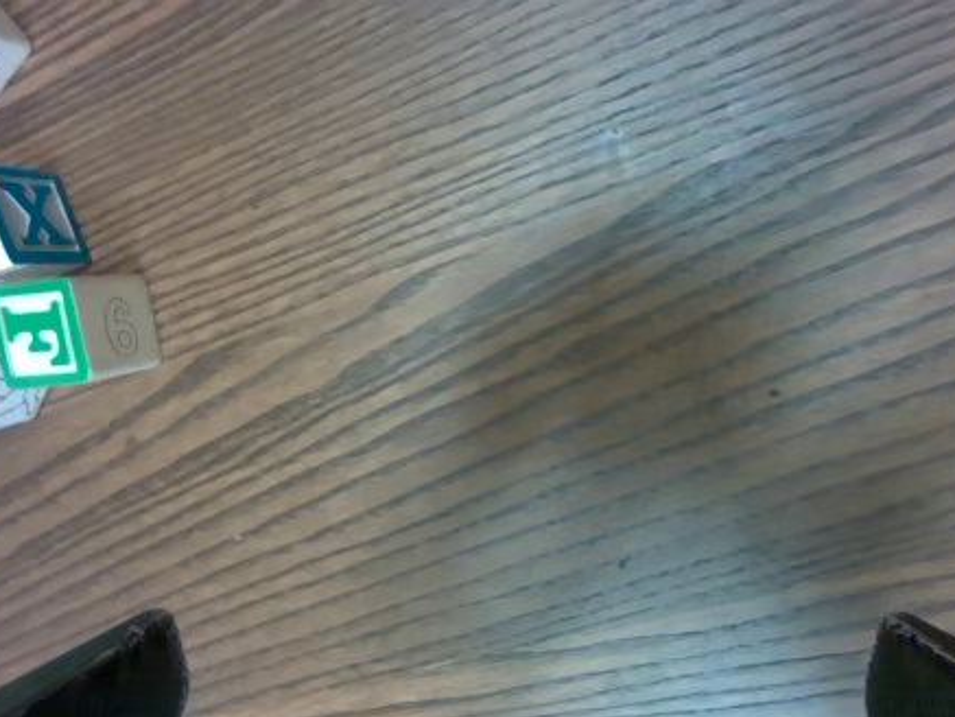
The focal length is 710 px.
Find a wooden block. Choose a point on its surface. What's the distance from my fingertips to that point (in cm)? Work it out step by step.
Where the fingertips would meet: pixel (521, 650), depth ≈ 9.5 cm
Wooden block: pixel (71, 324), depth ≈ 19.6 cm
Ahead = object depth − fingertip depth = 19.6 − 9.5 = 10.1 cm
Right of the fingertips ≈ -12.5 cm
Down from the fingertips ≈ -5.3 cm
Total distance = √(ahead² + right² + down²) = √(10.1² + (-12.5)² + (-5.3)²) = 16.9 cm
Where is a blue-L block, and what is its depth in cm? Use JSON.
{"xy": [27, 195], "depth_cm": 20.7}
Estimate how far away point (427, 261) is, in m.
0.204
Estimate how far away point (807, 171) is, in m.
0.181
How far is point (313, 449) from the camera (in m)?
0.223
